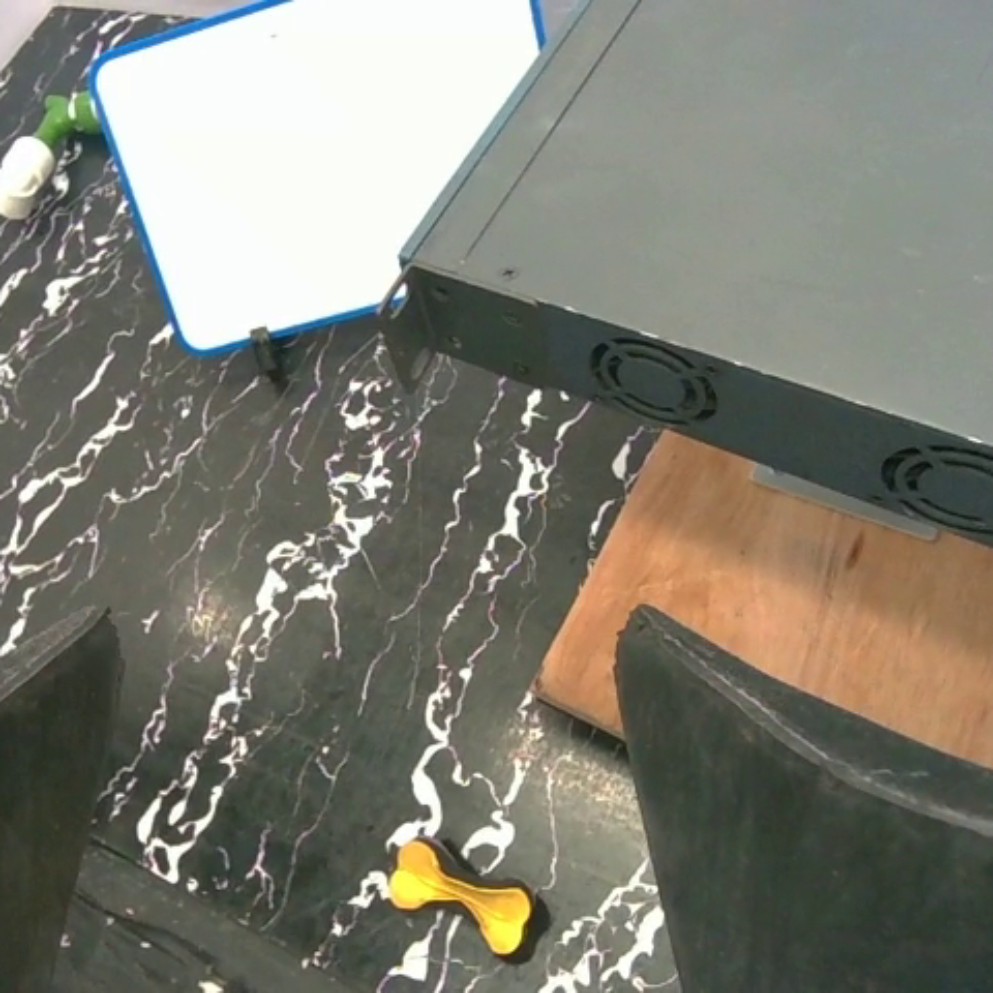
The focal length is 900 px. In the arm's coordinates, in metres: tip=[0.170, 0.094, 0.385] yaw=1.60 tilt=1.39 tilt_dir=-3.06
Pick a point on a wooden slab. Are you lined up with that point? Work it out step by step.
Wooden slab: pixel (886, 619)
Where the gripper would land if lowered straight down: (540, 876)
Offset right in the picture ~ 0.195 m
Offset up in the picture ~ 0.117 m
Picture right, in the arm's axes = (cos(yaw), sin(yaw)) = (cos(1.60), sin(1.60)) = (-0.029, 1.000)
Picture up, in the arm's axes = (-sin(yaw), cos(yaw)) = (-1.000, -0.029)
Move = offset right * picture right + offset up * picture up = 0.195 * (-0.029, 1.000) + 0.117 * (-1.000, -0.029) = (-0.123, 0.192) m
Goal = tip + move = (0.170, 0.094) + (-0.123, 0.192) = (0.047, 0.286) m
Length of the move = sqrt((-0.123)**2 + 0.192**2) = 0.228 m
Lined up (within 0.02 m)? 0.228 >= 0.02, so no
